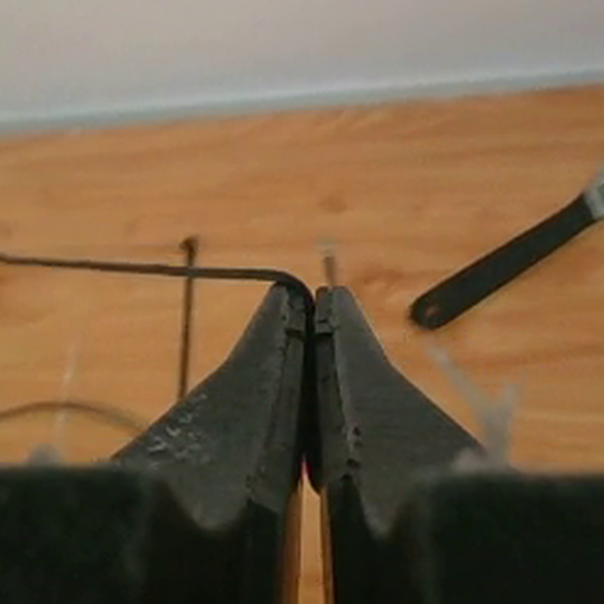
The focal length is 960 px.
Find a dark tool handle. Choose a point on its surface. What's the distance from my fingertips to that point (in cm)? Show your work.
Where the fingertips would meet: pixel (276, 307), depth ≈ 14.9 cm
Dark tool handle: pixel (524, 250), depth ≈ 57.1 cm
Ahead = object depth − fingertip depth = 57.1 − 14.9 = 42.2 cm
Right of the fingertips ≈ 13.0 cm
Down from the fingertips ≈ 2.1 cm
Total distance = √(ahead² + right² + down²) = √(42.2² + 13.0² + 2.1²) = 44.2 cm
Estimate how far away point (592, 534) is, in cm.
3.2
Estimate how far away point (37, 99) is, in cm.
77.6
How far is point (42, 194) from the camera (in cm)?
72.3
